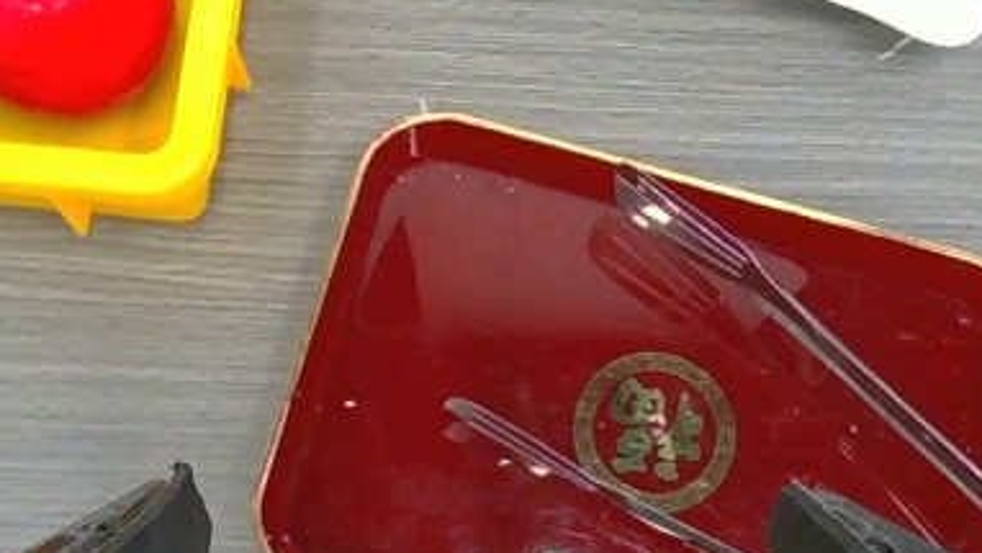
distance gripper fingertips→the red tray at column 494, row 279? 20.9 cm
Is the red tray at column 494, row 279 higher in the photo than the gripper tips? yes
